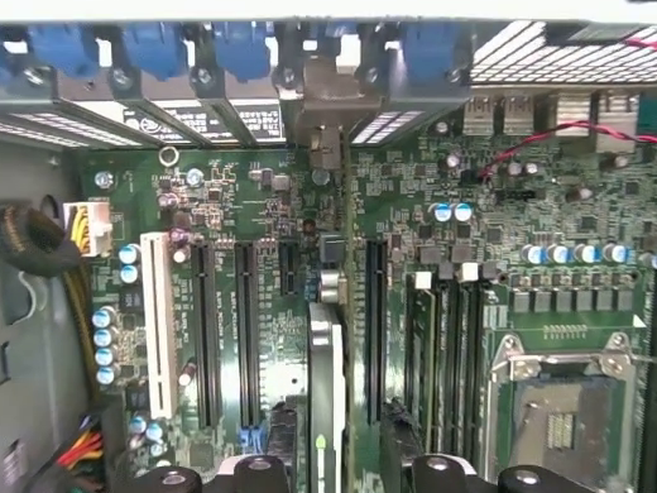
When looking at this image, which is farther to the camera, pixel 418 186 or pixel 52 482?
pixel 418 186

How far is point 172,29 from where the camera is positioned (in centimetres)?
10.7

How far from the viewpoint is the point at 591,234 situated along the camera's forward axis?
245 mm

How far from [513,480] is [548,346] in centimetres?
16.9

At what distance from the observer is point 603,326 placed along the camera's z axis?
0.249 meters

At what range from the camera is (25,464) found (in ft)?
0.608

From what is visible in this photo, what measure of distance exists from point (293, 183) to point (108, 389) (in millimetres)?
134

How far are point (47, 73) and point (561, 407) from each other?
258 millimetres

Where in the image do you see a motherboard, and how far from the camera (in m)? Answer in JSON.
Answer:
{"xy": [277, 340], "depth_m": 0.239}

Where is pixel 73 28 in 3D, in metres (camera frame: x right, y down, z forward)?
(-0.054, -0.047, 0.106)

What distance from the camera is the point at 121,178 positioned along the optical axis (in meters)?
0.228

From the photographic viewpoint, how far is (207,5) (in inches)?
3.14

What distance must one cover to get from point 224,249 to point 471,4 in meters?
0.173

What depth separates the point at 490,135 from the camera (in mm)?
223

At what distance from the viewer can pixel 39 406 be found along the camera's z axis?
0.197 m

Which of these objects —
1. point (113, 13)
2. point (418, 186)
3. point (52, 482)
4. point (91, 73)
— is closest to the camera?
point (113, 13)

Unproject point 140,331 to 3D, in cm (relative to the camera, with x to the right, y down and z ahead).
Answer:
(-9.0, 4.1, 23.4)

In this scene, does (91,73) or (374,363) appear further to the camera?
(374,363)
